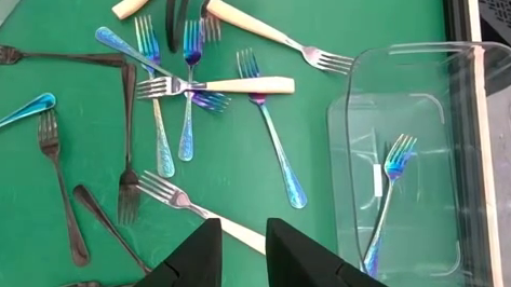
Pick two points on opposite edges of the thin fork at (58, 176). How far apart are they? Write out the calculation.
Real size ≈ 20.2 cm
Endpoints: (43, 114), (80, 266)
Size in the image = √((80 − 43)² + (266 − 114)²) = 156 px
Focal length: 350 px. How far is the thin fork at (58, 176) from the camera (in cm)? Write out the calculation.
Distance from the camera = focal length × real size ÷ size in the image = 350 × 20.2 ÷ 156 = 45.3 cm
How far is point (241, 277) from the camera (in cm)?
42.1
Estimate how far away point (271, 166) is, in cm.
43.8
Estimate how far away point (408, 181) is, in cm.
43.0
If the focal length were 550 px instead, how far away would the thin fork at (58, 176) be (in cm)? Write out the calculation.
Distance from the camera = focal length × real size ÷ size in the image = 550 × 20.2 ÷ 156 = 71.2 cm
